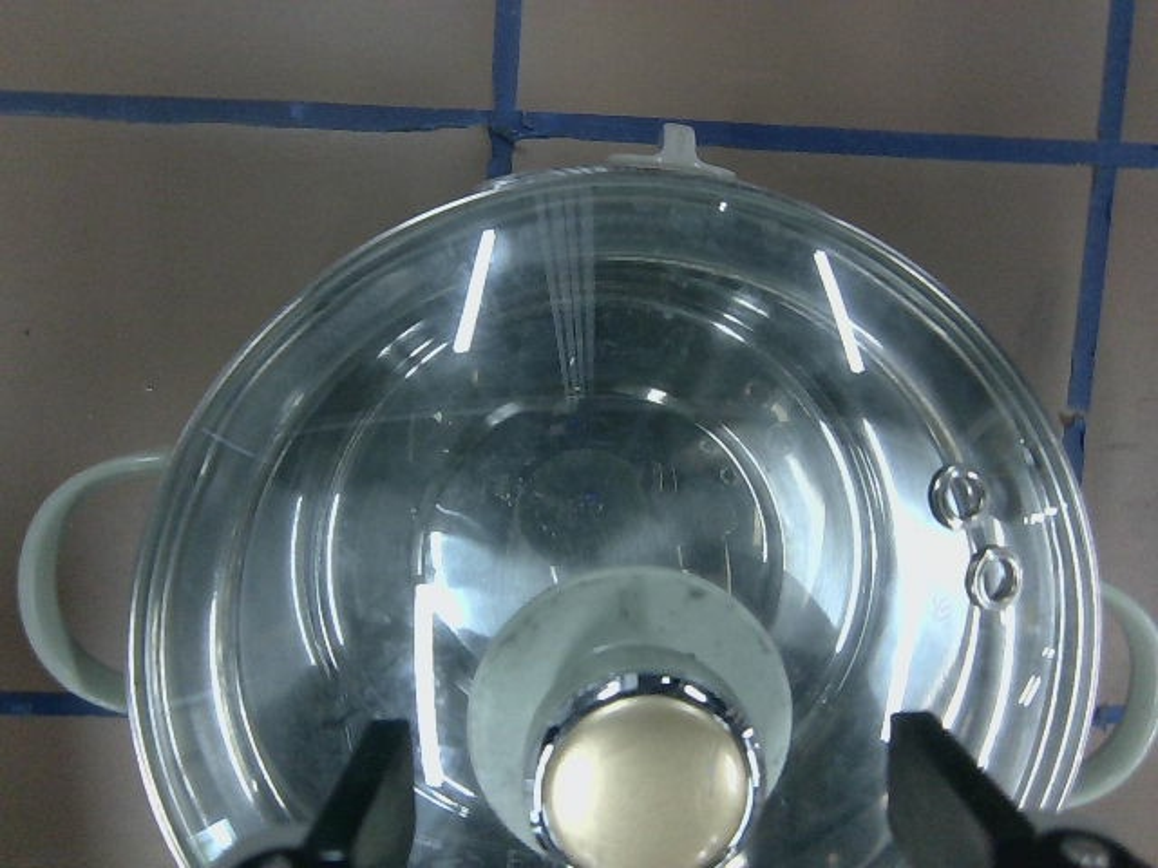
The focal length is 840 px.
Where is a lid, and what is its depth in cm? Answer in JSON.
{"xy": [388, 525], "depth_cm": 24.0}
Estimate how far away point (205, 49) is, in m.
0.32
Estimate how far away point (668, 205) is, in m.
0.20
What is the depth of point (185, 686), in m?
0.21
